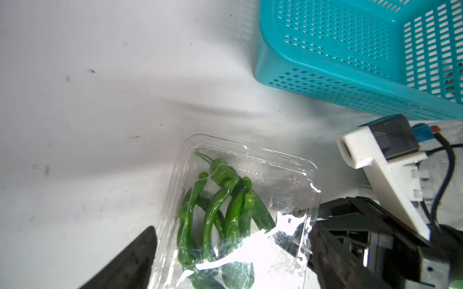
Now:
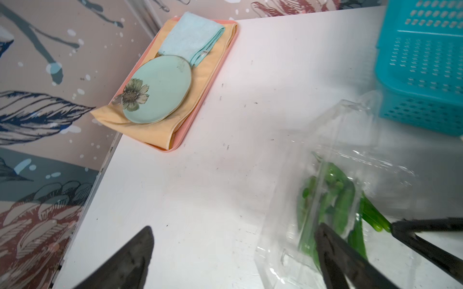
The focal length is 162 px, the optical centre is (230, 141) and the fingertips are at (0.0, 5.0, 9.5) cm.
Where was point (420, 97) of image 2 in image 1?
[307, 68]
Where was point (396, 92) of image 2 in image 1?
[283, 60]
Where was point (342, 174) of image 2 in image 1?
[233, 174]
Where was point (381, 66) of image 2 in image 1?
[268, 18]
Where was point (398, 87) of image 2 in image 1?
[285, 53]
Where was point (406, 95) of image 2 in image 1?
[293, 64]
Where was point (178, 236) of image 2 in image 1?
out of view
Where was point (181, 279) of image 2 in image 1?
out of view
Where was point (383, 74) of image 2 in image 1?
[269, 31]
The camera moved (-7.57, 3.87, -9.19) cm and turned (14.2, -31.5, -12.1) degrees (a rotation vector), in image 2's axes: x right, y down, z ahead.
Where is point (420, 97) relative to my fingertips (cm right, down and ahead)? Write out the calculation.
Match in image 1: (307, 68)
Lens distortion: small
With the camera's turn undone = (307, 68) rotated by (-14.2, 31.5, 12.1) degrees = (481, 122)
Disparity in x = 481 - 420 = 61 px
Pixels from centre = 481 - 230 = 251 px
Depth = (focal length × move right - pixels from centre × move ahead) / disparity = (162 × (-7.57) - 251 × (-9.19)) / 61 = (-1226.34 - (-2306.69)) / 61 = 1080.35 / 61 = 17.7 cm
Right of the camera ≈ 20.9 cm
Down from the camera ≈ -4.5 cm
From the fingertips = (right, down, depth) - fingertips = (20.9, -4.5, 17.7) - (0.0, 5.0, 9.5) = (20.9, -9.5, 8.2) cm
Between the fingers? no
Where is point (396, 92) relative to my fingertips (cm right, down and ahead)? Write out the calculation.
Match in image 1: (283, 60)
Lens distortion: small
With the camera's turn undone = (283, 60) rotated by (-14.2, 31.5, 12.1) degrees = (426, 109)
Disparity in x = 426 - 396 = 30 px
Pixels from centre = 426 - 230 = 196 px
Depth = (focal length × move right - pixels from centre × move ahead) / disparity = (162 × (-7.57) - 196 × (-9.19)) / 30 = (-1226.34 - (-1801.24)) / 30 = 574.9 / 30 = 19.2 cm
Right of the camera ≈ 19.7 cm
Down from the camera ≈ -5.5 cm
From the fingertips = (right, down, depth) - fingertips = (19.7, -5.5, 19.2) - (0.0, 5.0, 9.5) = (19.7, -10.5, 9.7) cm
Between the fingers? no
